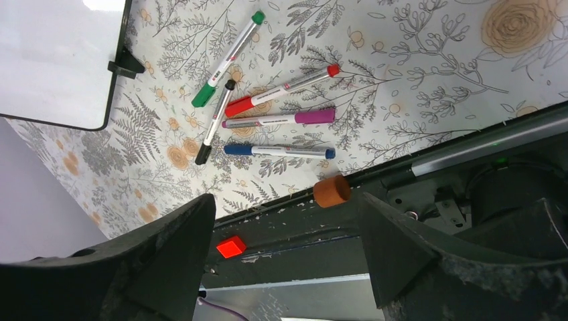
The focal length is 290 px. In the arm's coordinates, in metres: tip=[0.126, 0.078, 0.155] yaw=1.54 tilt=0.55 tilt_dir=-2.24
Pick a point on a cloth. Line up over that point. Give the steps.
Cloth: at (454, 63)
Going straight down, the gripper lands at: (361, 103)
Gap right in the image ≈ 0.067 m
Gap up in the image ≈ 0.042 m
Image right, in the arm's axes = (cos(yaw), sin(yaw)) = (cos(1.54), sin(1.54)) = (0.031, 1.000)
Image up, in the arm's axes = (-sin(yaw), cos(yaw)) = (-1.000, 0.031)
Move = gap right × image right + gap up × image up = 0.067 × (0.031, 1.000) + 0.042 × (-1.000, 0.031) = (-0.040, 0.068) m
Target = tip + move = (0.126, 0.078) + (-0.040, 0.068) = (0.086, 0.146) m
Length of the move = √((-0.040)² + 0.068²) = 0.079 m
Already lined up (within 0.02 m)? 0.079 ≥ 0.02, so no
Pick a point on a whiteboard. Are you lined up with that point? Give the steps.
Whiteboard: at (59, 33)
Going straight down, the gripper lands at: (361, 103)
Gap right in the image ≈ -0.323 m
Gap up in the image ≈ 0.053 m
Image right, in the arm's axes = (cos(yaw), sin(yaw)) = (cos(1.54), sin(1.54)) = (0.031, 1.000)
Image up, in the arm's axes = (-sin(yaw), cos(yaw)) = (-1.000, 0.031)
Move = gap right × image right + gap up × image up = -0.323 × (0.031, 1.000) + 0.053 × (-1.000, 0.031) = (-0.063, -0.321) m
Target = tip + move = (0.126, 0.078) + (-0.063, -0.321) = (0.063, -0.243) m
Length of the move = √((-0.063)² + (-0.321)²) = 0.327 m
Lined up (within 0.02 m)? 0.327 ≥ 0.02, so no
